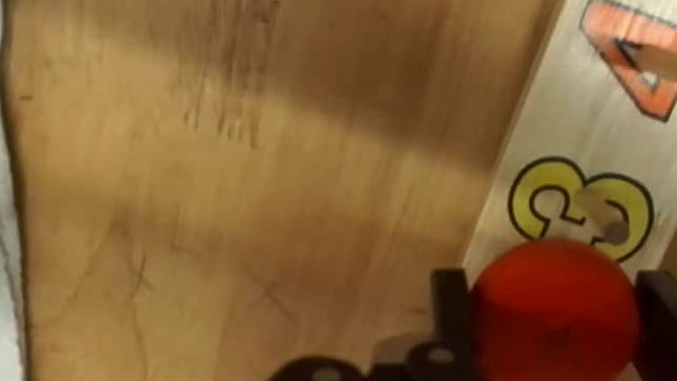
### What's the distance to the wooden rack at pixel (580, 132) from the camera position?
0.210 m.

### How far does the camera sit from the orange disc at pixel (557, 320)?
0.154 m.

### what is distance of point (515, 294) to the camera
0.157 m.

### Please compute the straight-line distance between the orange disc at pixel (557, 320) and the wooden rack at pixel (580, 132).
0.074 m.

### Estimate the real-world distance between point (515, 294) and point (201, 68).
0.113 m.

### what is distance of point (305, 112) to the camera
0.222 m.

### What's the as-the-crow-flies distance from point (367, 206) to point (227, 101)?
0.050 m.

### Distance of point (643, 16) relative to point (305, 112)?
0.096 m.

